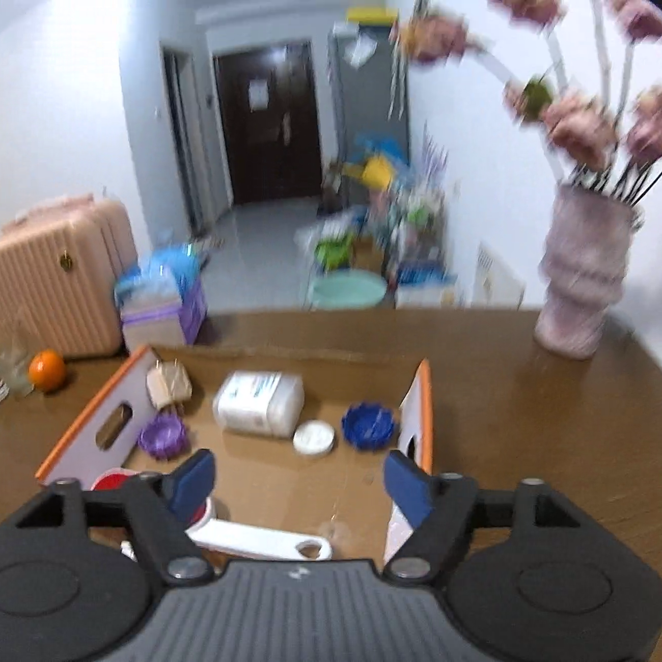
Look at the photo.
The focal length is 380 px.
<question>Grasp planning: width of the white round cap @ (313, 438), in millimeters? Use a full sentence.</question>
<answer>Measured across, the white round cap @ (313, 438) comes to 45 millimeters.</answer>
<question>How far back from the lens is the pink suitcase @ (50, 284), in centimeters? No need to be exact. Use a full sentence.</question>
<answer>The depth of the pink suitcase @ (50, 284) is 47 centimeters.</answer>
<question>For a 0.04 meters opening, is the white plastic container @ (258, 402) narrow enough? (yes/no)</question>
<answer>no</answer>
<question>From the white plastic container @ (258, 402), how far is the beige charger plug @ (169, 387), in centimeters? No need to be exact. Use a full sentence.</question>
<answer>As the crow flies, the white plastic container @ (258, 402) to the beige charger plug @ (169, 387) is 11 centimeters.</answer>
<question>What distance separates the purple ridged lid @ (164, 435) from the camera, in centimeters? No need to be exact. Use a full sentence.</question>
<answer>The purple ridged lid @ (164, 435) lies at roughly 39 centimeters from the camera.</answer>
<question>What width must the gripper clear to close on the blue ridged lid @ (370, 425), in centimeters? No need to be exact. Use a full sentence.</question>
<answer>The blue ridged lid @ (370, 425) is approximately 6 centimeters in width.</answer>
